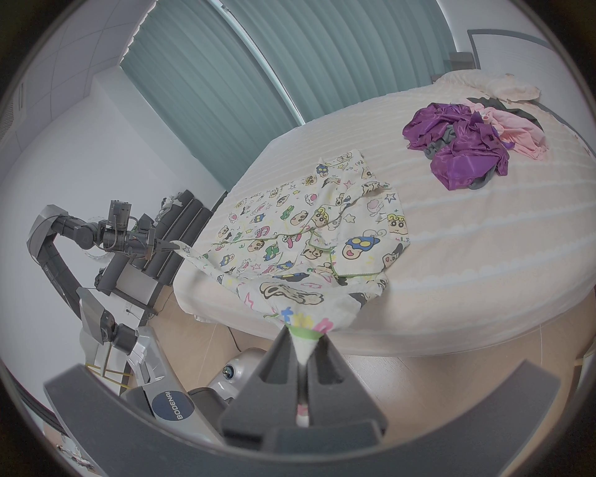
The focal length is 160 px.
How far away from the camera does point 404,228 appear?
0.234 metres

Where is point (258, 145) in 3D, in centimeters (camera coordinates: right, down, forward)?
(-48.9, -117.4, 181.2)

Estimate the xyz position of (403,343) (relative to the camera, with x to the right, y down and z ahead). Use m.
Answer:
(0.166, 0.164, 0.195)

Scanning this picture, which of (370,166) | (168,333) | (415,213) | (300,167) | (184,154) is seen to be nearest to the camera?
(415,213)

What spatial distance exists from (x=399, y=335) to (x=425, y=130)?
1.450ft

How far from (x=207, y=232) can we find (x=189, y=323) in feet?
2.860

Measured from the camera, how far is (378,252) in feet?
0.688

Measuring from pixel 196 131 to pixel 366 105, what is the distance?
2.036m

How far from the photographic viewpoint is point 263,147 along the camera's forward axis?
1.824 m

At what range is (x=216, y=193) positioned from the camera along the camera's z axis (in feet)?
7.581

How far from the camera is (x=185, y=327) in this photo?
3.308 ft

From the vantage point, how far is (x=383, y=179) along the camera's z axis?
336 mm

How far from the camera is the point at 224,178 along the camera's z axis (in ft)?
7.554

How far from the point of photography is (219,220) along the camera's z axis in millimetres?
702

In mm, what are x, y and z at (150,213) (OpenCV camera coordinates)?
(-1923, -335, 1623)

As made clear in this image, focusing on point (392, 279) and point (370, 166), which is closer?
point (392, 279)

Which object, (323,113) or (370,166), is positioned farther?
(323,113)

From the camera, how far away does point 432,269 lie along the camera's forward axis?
18.1 cm

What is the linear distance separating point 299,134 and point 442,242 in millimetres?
1147

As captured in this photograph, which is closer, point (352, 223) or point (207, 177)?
point (352, 223)

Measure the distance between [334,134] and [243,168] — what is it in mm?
1787

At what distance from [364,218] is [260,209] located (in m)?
0.361

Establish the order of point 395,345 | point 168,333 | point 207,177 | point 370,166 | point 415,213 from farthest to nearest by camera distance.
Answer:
point 207,177 > point 168,333 > point 370,166 > point 415,213 > point 395,345
